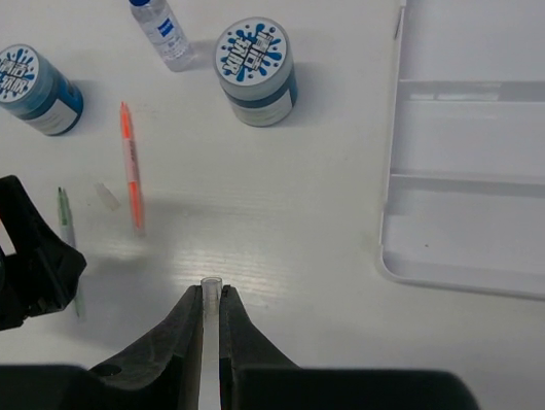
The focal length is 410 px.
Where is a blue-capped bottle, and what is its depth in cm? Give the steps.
Pixel: (172, 45)
Edges: (149, 39), (177, 22)
Apparent size = √((177 − 149)² + (39 − 22)²) = 33 px
True size ≈ 3.0 cm
Depth = focal length × true size ÷ apparent size = 410 × 3.0 ÷ 33 = 37.3 cm
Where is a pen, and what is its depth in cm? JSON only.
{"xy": [126, 123], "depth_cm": 41.9}
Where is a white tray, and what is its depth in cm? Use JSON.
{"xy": [467, 203], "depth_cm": 32.6}
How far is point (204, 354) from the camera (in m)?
0.110
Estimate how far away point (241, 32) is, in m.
0.327
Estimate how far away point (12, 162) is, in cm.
44.9
